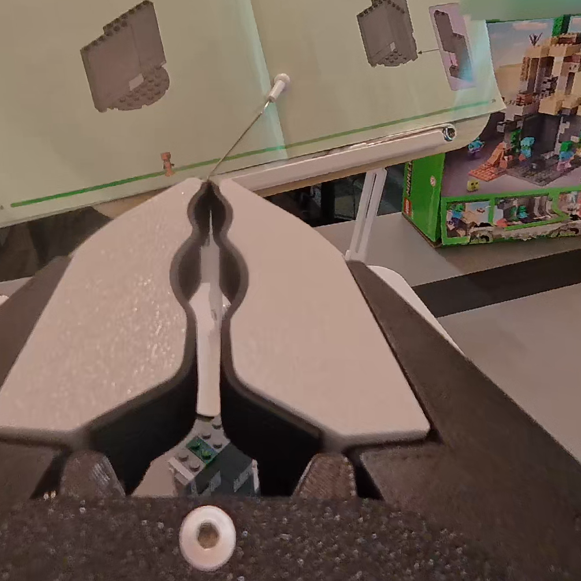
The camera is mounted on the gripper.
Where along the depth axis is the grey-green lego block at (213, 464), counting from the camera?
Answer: 24.2 cm.
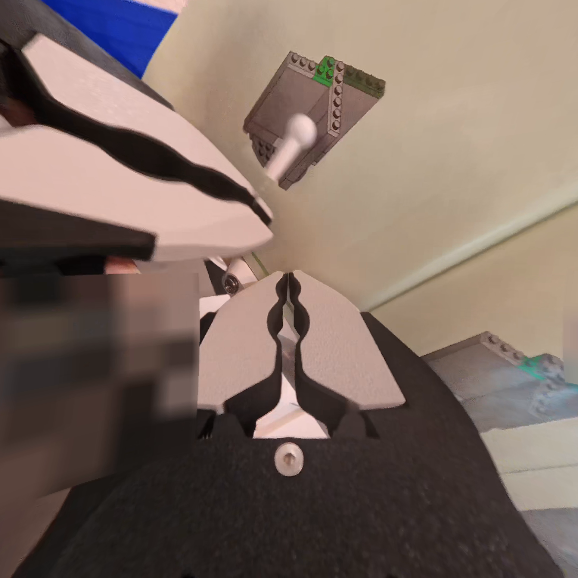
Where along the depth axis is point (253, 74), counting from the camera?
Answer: 12.1 cm.
